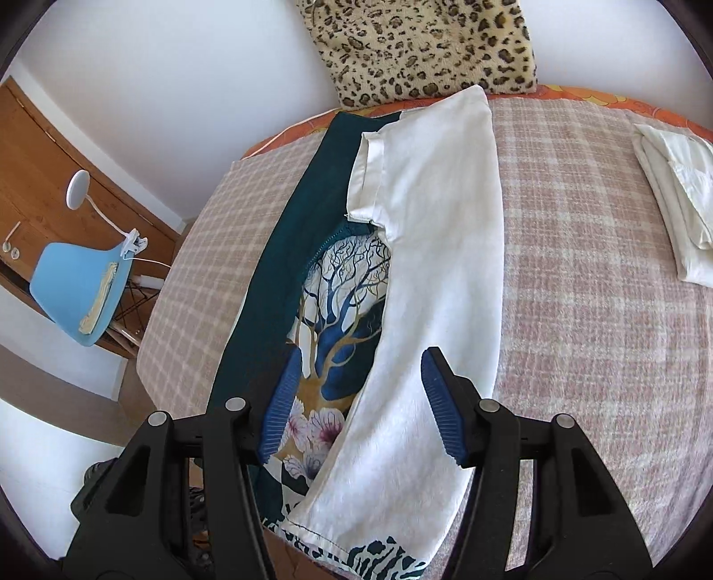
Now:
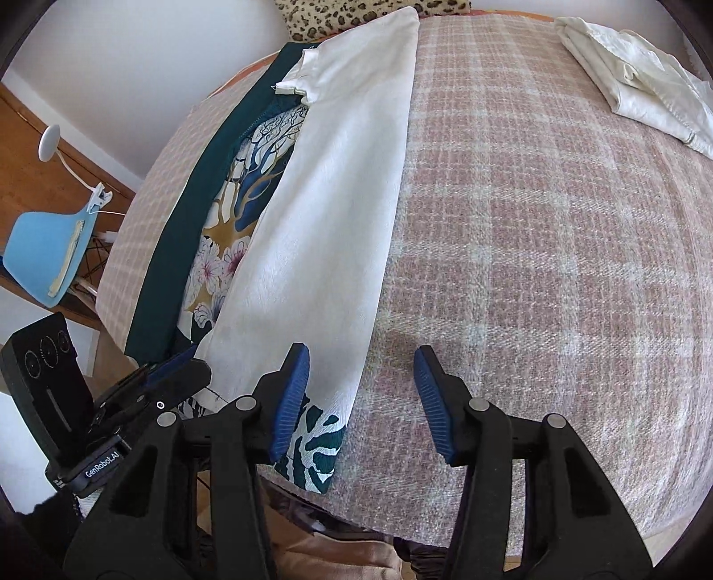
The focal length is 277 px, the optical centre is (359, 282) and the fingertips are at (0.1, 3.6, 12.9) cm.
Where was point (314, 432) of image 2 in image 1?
[407, 570]
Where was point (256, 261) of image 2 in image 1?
[358, 452]
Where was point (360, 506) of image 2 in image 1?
out of view
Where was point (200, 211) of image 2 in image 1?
[272, 344]
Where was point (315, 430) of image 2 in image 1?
[408, 569]
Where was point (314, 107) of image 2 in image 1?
[397, 256]
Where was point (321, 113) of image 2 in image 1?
[409, 273]
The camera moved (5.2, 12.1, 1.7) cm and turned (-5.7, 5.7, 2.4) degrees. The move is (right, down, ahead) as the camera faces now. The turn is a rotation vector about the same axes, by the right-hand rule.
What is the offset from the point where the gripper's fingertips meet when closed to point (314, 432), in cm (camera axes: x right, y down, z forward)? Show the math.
In image 1: (407, 570)
Lens distortion: too large to triangulate
Depth by eye ≈ 12.1 cm
Right of the camera ≈ -2.2 cm
Down from the camera ≈ 7.4 cm
Offset = (right, down, depth) - fingertips = (-2.2, 7.4, 12.1) - (0.1, 3.6, 12.9) = (-2.3, 3.8, -0.8) cm
Would closing now pinch that exact spot? no
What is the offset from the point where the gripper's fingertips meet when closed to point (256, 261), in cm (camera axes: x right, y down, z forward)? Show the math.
In image 1: (358, 452)
Lens distortion: too large to triangulate
Depth by eye ≈ 17.0 cm
Right of the camera ≈ -6.6 cm
Down from the camera ≈ -1.4 cm
Offset = (right, down, depth) - fingertips = (-6.6, -1.4, 17.0) - (0.1, 3.6, 12.9) = (-6.7, -5.0, 4.1) cm
Would closing now pinch that exact spot? no
